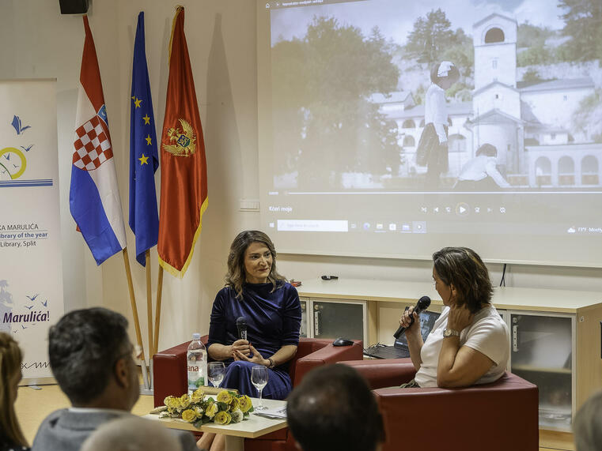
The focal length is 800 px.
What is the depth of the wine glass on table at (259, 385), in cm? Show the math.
Edge pixels: (264, 366), (259, 405)
Real span ≈ 17.3 cm
Span in the image = √((264 − 259)² + (405 − 366)²) = 39 px
Depth = focal length × real span / span in the image = 800 × 17.3 / 39 = 354.9 cm
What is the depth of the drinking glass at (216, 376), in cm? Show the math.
Edge pixels: (216, 361), (216, 387)
Real span ≈ 12.3 cm
Span in the image = 387 − 361 = 26 px
Depth = focal length × real span / span in the image = 800 × 12.3 / 26 = 378.5 cm
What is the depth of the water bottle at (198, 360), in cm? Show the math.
Edge pixels: (195, 333), (196, 389)
Real span ≈ 28.9 cm
Span in the image = √((196 − 195)² + (389 − 333)²) = 56 px
Depth = focal length × real span / span in the image = 800 × 28.9 / 56 = 412.9 cm
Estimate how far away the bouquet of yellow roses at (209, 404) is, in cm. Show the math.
Edge pixels: (152, 412), (253, 405)
Real span ≈ 42.5 cm
Span in the image = √((253 − 152)² + (412 − 405)²) = 101 px
Depth = focal length × real span / span in the image = 800 × 42.5 / 101 = 336.6 cm
